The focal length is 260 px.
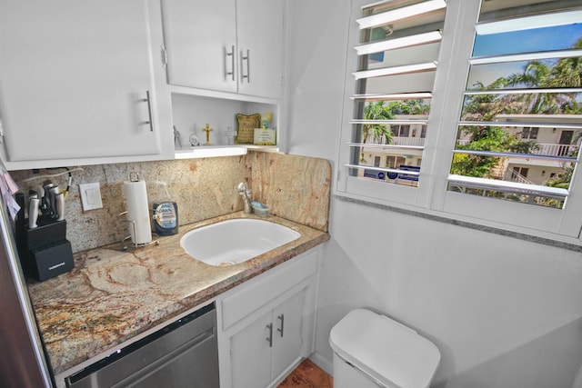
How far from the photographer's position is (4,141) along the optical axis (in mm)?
776

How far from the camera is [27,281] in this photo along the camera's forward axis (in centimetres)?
94

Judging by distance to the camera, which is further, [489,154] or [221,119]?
[221,119]

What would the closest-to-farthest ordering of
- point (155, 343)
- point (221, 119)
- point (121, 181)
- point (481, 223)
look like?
point (155, 343) < point (481, 223) < point (121, 181) < point (221, 119)

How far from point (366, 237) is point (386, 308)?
0.38 metres

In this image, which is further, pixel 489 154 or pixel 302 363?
pixel 302 363

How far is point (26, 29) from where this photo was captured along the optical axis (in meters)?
0.76

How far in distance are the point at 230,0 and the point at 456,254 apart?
4.95ft

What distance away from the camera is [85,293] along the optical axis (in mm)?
886

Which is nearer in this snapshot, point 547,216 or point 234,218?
point 547,216

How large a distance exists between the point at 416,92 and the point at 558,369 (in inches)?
46.2

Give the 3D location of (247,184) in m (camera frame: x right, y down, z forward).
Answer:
(-0.31, -0.06, 1.84)

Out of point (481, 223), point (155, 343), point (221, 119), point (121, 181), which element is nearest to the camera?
point (155, 343)

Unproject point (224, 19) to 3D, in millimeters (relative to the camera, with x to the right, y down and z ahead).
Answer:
(-303, -792, 1185)

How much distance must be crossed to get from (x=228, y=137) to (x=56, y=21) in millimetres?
890

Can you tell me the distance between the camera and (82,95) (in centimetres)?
88

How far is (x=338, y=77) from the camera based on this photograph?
1.33 metres

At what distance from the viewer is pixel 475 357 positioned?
3.68 ft

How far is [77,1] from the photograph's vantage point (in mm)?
830

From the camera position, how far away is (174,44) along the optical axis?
105 centimetres

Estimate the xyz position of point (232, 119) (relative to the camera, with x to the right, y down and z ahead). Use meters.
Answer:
(-0.37, -0.47, 1.65)

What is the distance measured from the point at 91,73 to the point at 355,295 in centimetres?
155

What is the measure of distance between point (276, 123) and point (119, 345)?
1.23 meters
